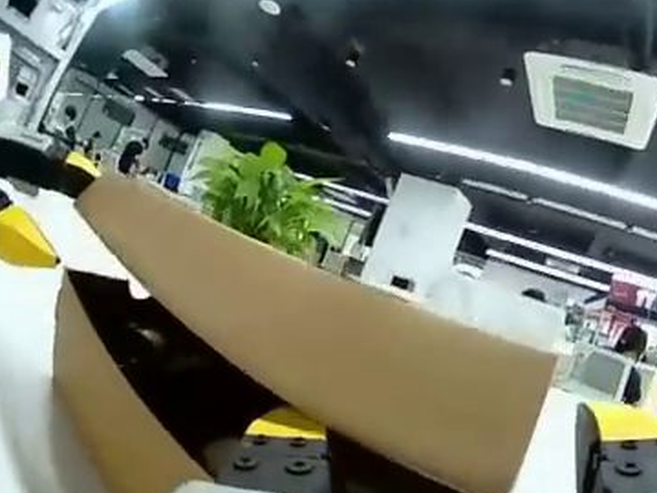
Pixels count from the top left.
From the lens, the surface at x=544, y=211 is about 4.56 m away.
Between the surface at x=544, y=211 and the surface at x=504, y=74, the distance is 2.76 m.
From the camera's viewpoint, the closer of the surface at x=262, y=85 and the surface at x=200, y=365 is the surface at x=200, y=365.
From the viewpoint of this photo, the surface at x=504, y=74 is 2.49 m away.
By my estimate, the surface at x=599, y=253 is 4.27 m from the camera.
From the camera's viewpoint, the farther of the surface at x=440, y=4 and the surface at x=643, y=68 is the surface at x=440, y=4.
